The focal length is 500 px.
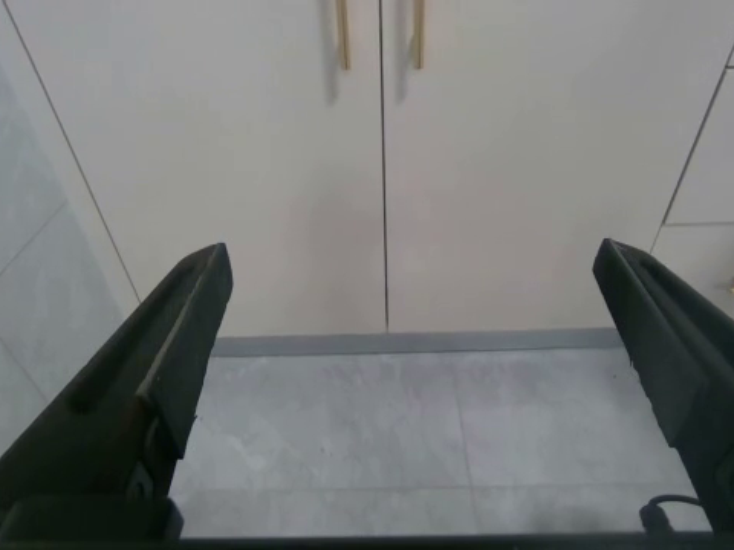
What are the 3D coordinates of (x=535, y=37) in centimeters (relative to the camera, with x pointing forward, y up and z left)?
(56.5, 27.2, -19.3)

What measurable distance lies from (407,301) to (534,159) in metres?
0.312

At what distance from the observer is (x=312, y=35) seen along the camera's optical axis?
1.870 ft

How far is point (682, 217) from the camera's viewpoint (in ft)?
2.374

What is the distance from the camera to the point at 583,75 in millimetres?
593

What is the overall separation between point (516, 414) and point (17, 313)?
0.784 metres

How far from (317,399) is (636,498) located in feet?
1.858

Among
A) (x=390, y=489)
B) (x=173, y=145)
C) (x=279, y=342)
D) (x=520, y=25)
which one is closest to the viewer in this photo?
(x=520, y=25)

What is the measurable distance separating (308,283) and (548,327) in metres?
0.433

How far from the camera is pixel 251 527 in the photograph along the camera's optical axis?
77.0 centimetres

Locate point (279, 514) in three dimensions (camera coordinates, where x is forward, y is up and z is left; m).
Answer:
(0.788, -0.381, 0.140)

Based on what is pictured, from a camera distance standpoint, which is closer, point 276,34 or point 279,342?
point 276,34

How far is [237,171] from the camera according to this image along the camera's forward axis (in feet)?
2.255

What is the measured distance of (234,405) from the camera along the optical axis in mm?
948

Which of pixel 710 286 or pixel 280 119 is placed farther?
pixel 710 286

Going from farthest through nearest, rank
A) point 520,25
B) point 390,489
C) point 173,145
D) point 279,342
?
point 279,342 → point 390,489 → point 173,145 → point 520,25

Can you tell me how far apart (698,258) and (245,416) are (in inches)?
32.32

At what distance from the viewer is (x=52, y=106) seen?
0.630m

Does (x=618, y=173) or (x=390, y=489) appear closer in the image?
(x=618, y=173)

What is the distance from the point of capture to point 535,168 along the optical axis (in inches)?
26.69

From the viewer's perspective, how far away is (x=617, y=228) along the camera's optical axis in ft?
2.428

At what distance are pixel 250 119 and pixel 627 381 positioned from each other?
81.3cm

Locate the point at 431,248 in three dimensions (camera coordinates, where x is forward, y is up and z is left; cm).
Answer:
(77.1, 4.1, -10.0)
